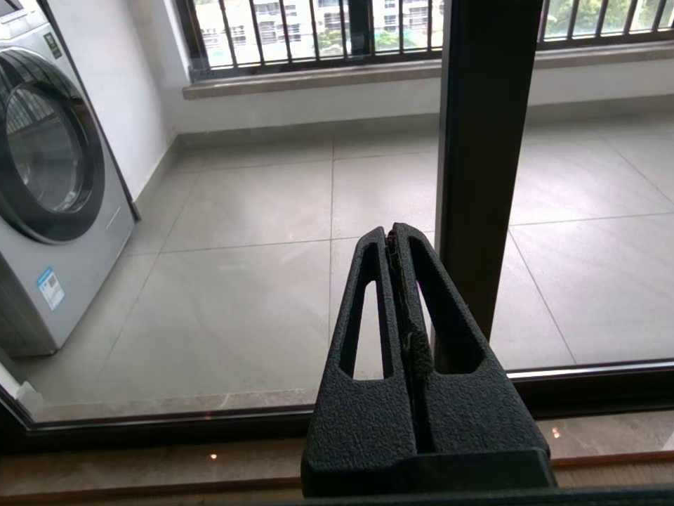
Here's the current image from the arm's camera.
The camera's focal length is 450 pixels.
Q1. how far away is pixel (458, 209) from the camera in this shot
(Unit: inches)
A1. Maybe 22.7 in.

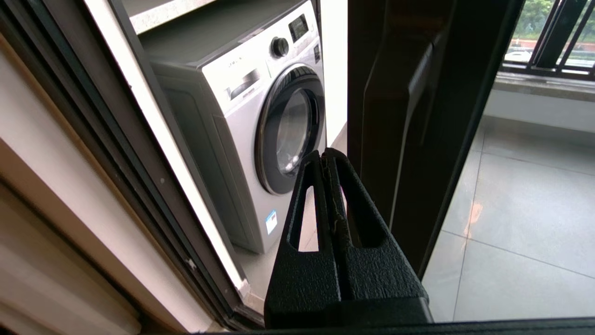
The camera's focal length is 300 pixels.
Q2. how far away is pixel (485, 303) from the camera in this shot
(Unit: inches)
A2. Maybe 39.4 in.

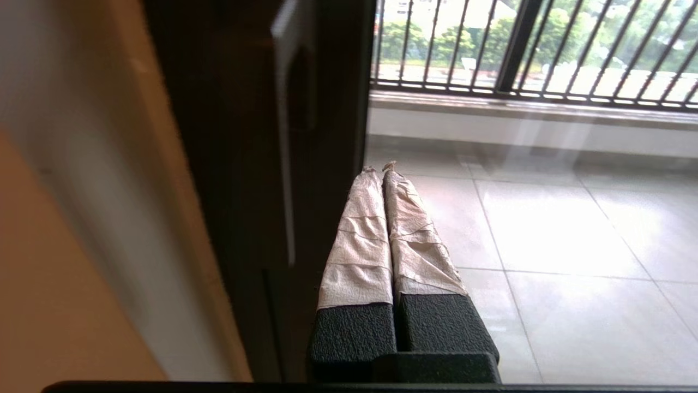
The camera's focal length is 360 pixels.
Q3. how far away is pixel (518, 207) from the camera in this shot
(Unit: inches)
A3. Maybe 62.9 in.

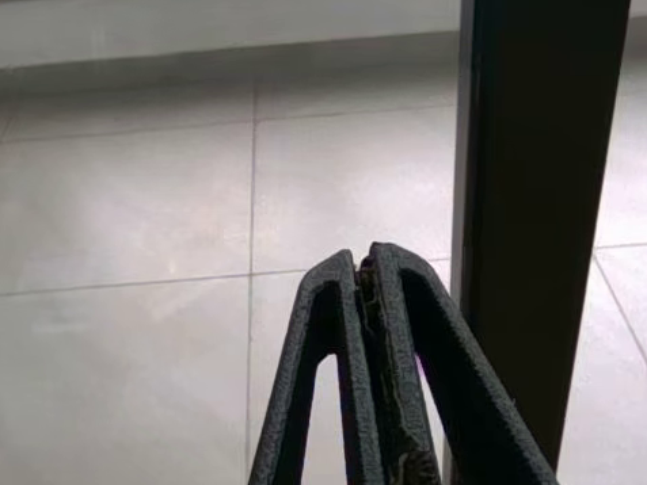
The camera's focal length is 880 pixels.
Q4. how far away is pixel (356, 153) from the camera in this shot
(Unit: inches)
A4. Maybe 65.9 in.

